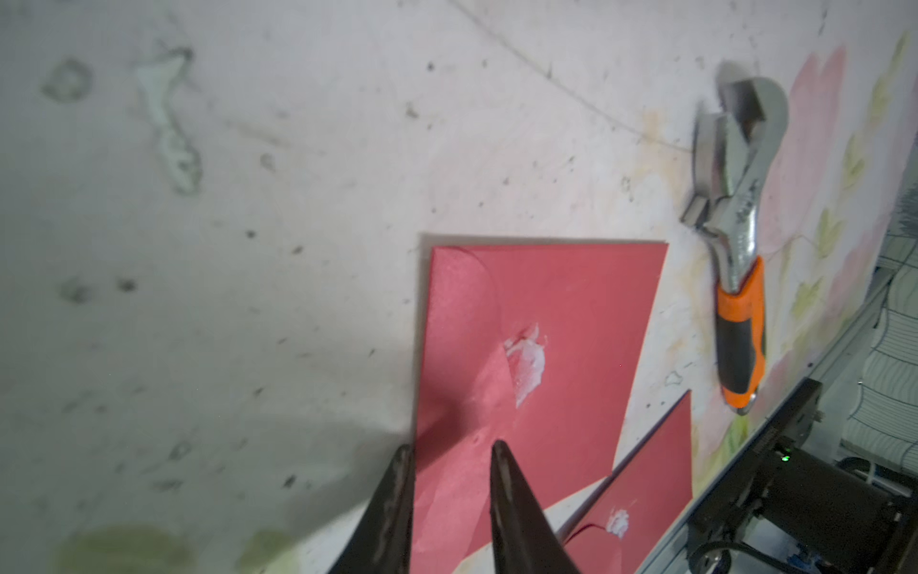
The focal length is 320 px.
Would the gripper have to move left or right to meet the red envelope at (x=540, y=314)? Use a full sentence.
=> To bring the tool in line with the red envelope at (x=540, y=314), nudge it right.
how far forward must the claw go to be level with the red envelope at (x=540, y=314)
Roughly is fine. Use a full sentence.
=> Ignoring sideways offset, the red envelope at (x=540, y=314) is ahead of the fingertips along the tool axis by 3 cm.
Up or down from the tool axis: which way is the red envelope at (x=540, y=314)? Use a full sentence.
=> For pointing at the red envelope at (x=540, y=314), the required vertical shift in the end effector's frame is up.
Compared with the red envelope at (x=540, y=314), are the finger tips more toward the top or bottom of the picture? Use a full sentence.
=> The finger tips are nearer the bottom of the picture than the red envelope at (x=540, y=314).
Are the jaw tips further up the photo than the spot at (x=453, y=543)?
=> Yes.
